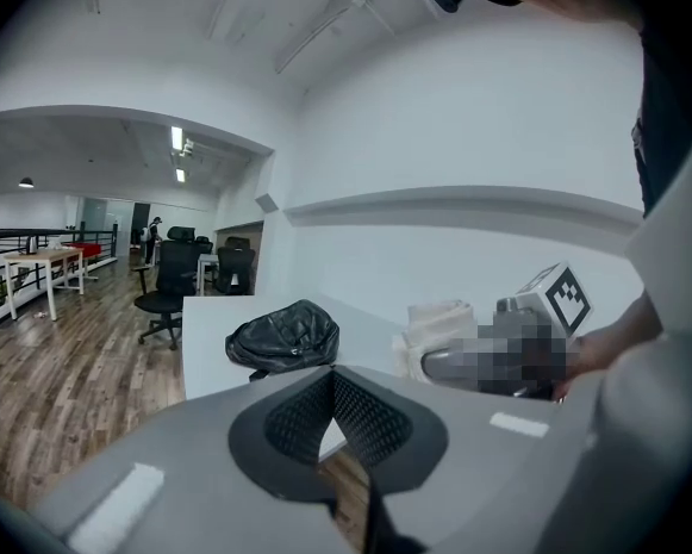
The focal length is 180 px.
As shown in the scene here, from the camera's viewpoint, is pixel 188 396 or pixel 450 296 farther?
pixel 450 296

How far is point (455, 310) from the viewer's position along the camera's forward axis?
16.9 centimetres

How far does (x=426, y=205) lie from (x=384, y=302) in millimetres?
626

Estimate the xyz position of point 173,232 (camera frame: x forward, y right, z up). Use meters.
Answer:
(1.461, -1.899, 0.507)

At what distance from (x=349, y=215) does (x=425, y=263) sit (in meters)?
0.689

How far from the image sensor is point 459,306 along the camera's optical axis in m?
0.172

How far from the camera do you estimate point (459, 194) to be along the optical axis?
778mm

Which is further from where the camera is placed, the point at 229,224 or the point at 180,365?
the point at 229,224

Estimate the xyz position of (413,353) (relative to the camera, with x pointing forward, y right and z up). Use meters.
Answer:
(0.170, 0.070, -0.077)

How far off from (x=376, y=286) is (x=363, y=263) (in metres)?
0.187

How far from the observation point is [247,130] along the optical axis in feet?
4.481

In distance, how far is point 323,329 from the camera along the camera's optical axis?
51.1 cm

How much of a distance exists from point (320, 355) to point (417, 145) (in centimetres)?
108.6

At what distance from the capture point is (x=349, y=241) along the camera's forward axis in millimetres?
1329

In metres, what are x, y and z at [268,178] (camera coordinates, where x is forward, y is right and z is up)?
(1.664, -0.802, 1.057)

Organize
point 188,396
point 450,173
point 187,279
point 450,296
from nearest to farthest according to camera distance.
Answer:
point 188,396, point 450,173, point 450,296, point 187,279

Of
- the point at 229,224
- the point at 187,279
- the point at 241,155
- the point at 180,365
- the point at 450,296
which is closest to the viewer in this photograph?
the point at 450,296

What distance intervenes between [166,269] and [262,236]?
1.174m

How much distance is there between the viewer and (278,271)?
183.7 centimetres

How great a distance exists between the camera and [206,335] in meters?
0.495

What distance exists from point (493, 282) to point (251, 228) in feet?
10.711

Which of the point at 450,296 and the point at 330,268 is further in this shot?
the point at 330,268

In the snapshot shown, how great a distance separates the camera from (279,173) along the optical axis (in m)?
1.668
